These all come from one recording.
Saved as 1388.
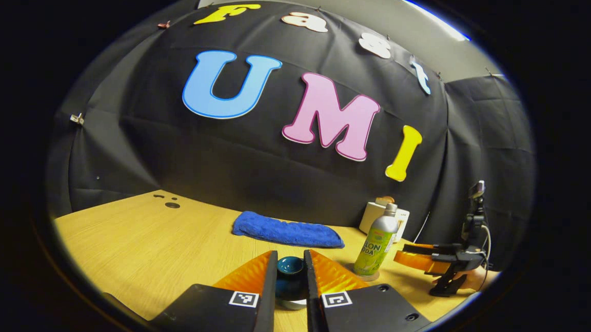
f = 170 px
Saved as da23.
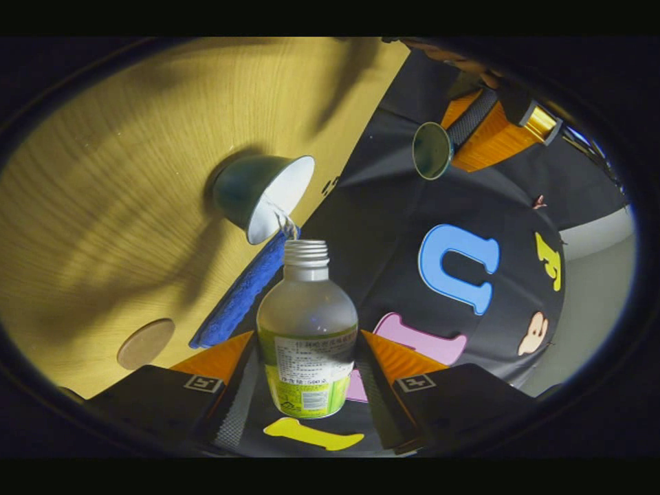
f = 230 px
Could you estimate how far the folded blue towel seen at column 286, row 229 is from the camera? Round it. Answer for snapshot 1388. Approximately 44 cm.
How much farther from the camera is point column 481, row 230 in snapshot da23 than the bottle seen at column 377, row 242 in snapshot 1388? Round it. 35 cm.
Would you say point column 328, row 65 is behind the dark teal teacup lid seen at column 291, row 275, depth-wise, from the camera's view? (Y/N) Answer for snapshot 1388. Y.
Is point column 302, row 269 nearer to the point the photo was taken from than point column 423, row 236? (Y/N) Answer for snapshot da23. Y.
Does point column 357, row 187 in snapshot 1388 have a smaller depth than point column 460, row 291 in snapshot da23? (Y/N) N.
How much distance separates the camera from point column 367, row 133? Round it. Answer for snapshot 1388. Approximately 60 cm.
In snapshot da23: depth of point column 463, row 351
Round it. Approximately 47 cm.
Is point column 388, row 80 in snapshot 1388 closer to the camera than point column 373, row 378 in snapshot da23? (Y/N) N.
